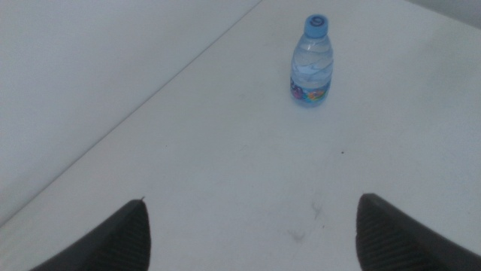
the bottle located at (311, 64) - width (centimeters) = 6
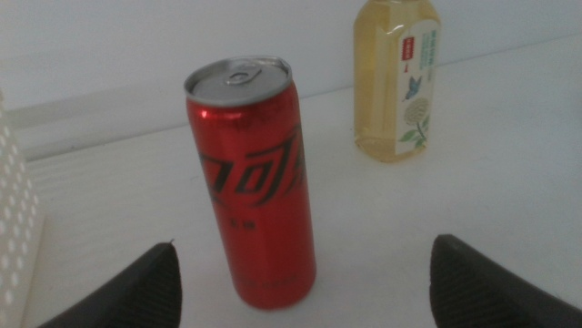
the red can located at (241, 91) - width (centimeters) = 5
